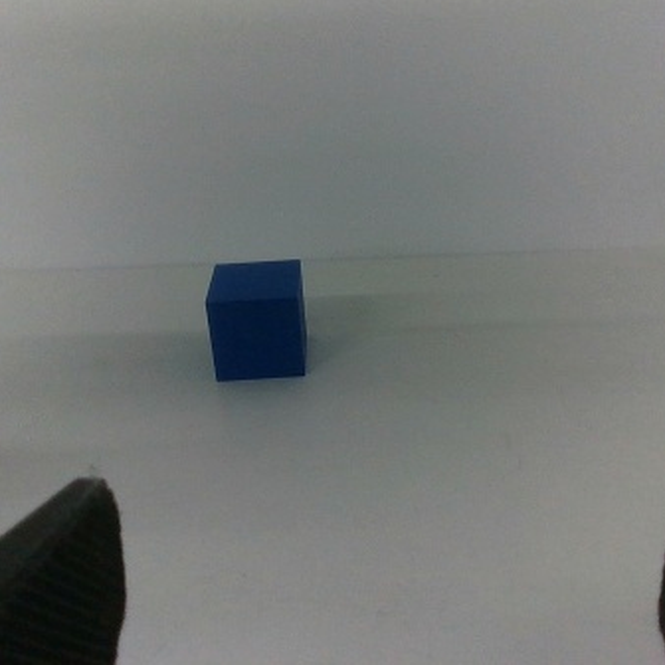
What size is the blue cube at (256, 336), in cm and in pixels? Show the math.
Real span ≈ 6.6 cm
Endpoints: (252, 264), (259, 378)
Span in pixels = √((259 − 252)² + (378 − 264)²) = 114 px
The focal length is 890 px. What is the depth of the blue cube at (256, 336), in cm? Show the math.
Distance = focal length × real span / span in pixels = 890 × 6.6 / 114 = 51.5 cm
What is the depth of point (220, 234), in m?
0.664
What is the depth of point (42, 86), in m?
0.618
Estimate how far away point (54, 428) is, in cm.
47.3
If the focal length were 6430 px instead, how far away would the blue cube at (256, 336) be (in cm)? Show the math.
Distance = focal length × real span / span in pixels = 6430 × 6.6 / 114 = 372.3 cm
